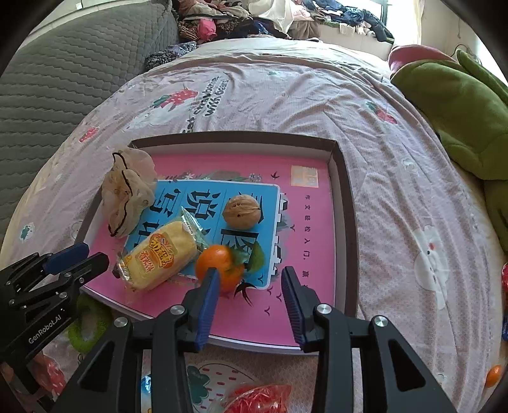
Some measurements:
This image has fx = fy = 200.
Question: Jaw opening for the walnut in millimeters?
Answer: 34

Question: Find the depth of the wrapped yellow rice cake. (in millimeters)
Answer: 153

